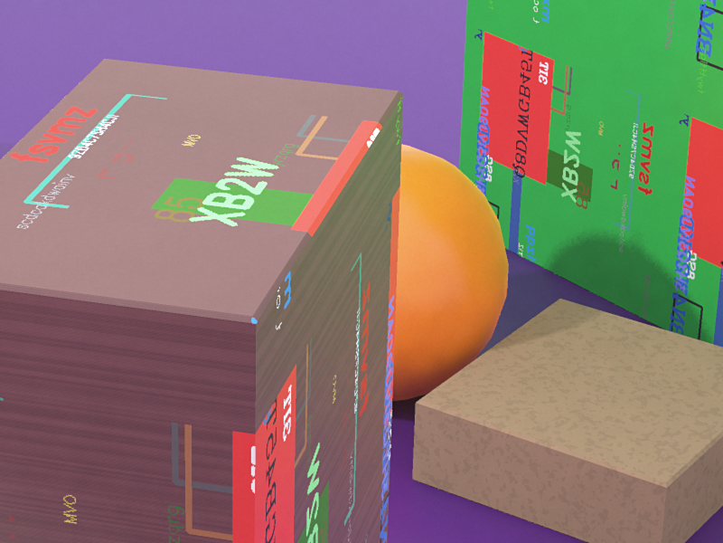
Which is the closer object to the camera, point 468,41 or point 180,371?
point 180,371

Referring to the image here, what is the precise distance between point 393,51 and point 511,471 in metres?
0.366

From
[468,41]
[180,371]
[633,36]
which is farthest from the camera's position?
[468,41]

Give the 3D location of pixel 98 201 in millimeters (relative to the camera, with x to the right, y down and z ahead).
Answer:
(-44, -12, 372)

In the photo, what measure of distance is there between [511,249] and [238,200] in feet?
1.243

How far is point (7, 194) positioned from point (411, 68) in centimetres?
54.3

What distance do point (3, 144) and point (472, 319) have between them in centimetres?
26.4

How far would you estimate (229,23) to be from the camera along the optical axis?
0.951m

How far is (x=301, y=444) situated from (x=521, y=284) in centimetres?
35.7

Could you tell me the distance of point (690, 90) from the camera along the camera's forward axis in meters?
0.662

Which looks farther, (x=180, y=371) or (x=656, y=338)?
(x=656, y=338)

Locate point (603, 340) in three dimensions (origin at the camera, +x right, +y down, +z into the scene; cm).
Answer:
(6.9, 2.0, 63.5)

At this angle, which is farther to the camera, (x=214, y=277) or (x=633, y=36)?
(x=633, y=36)

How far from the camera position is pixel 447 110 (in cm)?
86.5

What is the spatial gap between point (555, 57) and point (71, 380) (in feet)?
1.259

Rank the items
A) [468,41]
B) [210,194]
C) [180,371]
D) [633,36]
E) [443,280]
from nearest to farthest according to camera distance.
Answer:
[180,371] < [210,194] < [443,280] < [633,36] < [468,41]

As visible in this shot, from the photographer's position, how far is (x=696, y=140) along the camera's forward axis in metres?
0.665

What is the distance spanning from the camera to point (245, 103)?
1.362 feet

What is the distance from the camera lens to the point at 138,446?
34.9 centimetres

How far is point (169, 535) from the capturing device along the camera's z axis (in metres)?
0.354

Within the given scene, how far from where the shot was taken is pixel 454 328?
619 mm

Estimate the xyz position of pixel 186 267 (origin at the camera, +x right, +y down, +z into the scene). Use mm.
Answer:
(-27, -1, 350)

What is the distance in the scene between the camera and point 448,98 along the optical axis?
0.878m
